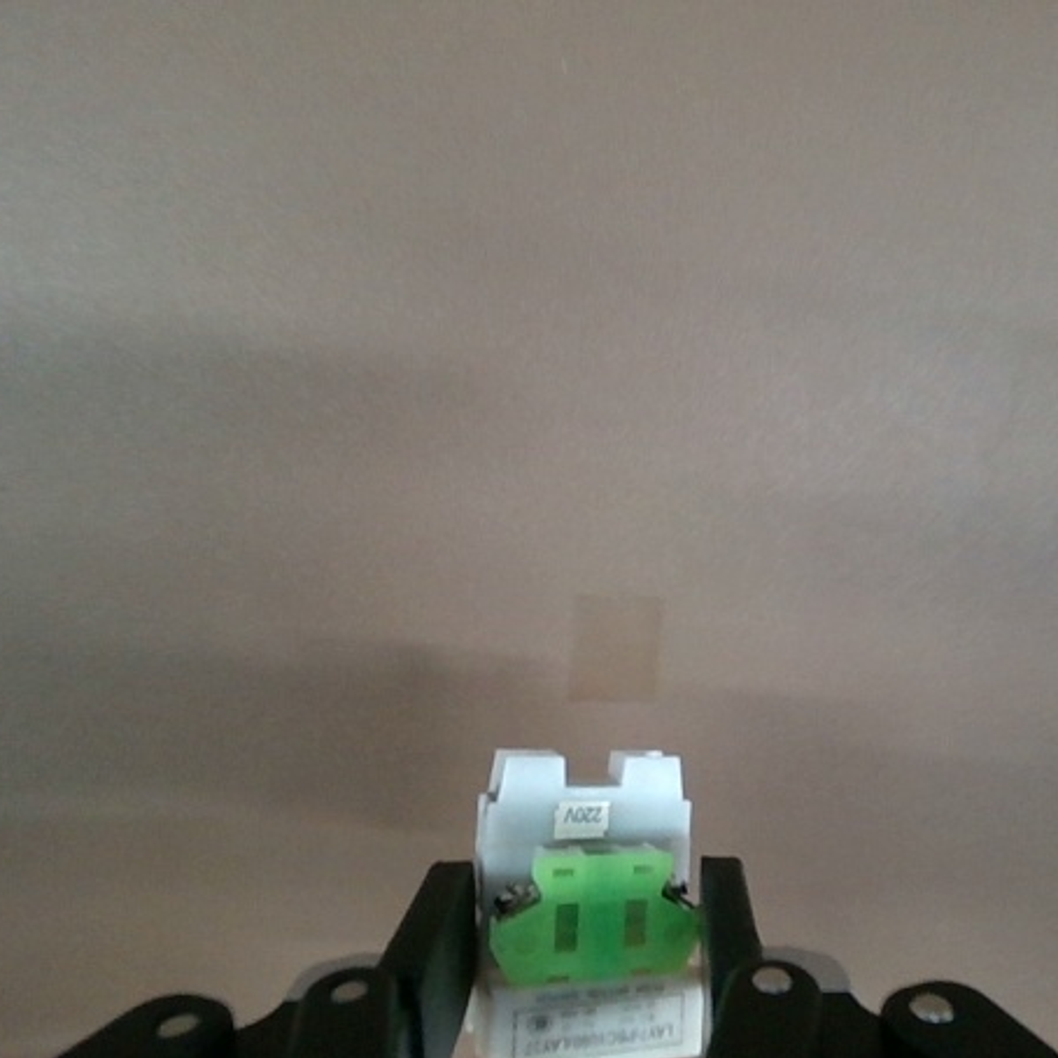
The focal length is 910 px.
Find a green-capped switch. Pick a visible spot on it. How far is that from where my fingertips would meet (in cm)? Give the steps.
Where the fingertips would meet: pixel (586, 911), depth ≈ 16.4 cm
Green-capped switch: pixel (597, 914), depth ≈ 14.6 cm
Ahead = object depth - fingertip depth = 14.6 - 16.4 = -1.8 cm
Right of the fingertips ≈ 0.3 cm
Down from the fingertips ≈ -0.6 cm
Distance = sqrt(ahead^2 + right^2 + down^2) = sqrt((-1.8)^2 + 0.3^2 + (-0.6)^2) = 1.9 cm
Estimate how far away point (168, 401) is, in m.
0.217
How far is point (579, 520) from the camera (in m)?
0.236
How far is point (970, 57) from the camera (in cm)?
22.9
